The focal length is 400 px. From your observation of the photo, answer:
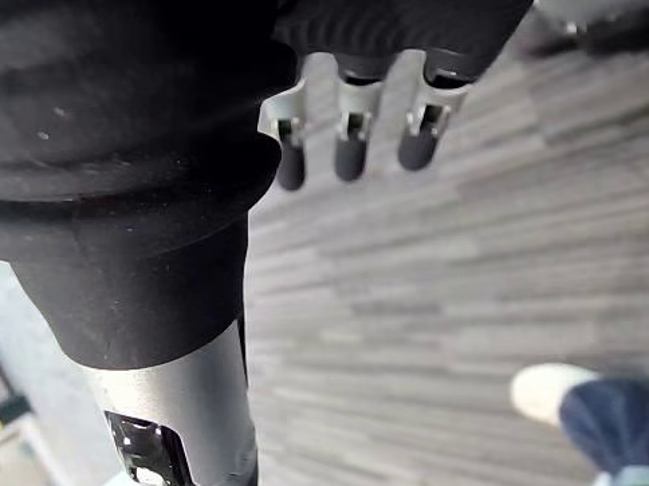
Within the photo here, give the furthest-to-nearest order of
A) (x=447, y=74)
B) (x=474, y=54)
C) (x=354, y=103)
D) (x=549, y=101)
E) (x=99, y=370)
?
(x=549, y=101) > (x=354, y=103) > (x=447, y=74) > (x=474, y=54) > (x=99, y=370)

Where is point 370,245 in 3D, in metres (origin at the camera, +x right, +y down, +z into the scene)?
(0.097, 0.005, 0.852)

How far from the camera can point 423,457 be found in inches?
40.13

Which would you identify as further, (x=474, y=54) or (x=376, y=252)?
(x=376, y=252)

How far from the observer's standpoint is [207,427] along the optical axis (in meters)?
0.074

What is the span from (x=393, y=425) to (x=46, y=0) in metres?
1.132

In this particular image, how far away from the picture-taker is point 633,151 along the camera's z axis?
0.513 metres

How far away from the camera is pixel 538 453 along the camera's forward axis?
801 millimetres

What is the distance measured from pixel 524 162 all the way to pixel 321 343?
70.2 cm

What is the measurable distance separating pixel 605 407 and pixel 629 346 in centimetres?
9.8

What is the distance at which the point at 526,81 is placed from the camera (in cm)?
55.3

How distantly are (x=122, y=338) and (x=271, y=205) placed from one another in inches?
37.35

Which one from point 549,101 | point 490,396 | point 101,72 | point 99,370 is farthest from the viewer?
point 490,396

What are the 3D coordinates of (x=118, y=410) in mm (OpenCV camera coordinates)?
(-35, 28, 69)

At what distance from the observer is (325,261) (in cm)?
95.9

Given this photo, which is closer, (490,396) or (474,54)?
(474,54)

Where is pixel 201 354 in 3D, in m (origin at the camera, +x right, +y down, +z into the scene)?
(-0.021, 0.019, 0.070)

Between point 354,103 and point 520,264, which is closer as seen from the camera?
point 354,103

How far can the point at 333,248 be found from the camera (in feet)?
3.034

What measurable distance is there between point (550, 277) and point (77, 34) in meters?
0.717

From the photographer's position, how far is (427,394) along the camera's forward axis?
3.030 ft

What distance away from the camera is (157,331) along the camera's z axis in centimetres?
6.3

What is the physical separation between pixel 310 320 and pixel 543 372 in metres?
0.558
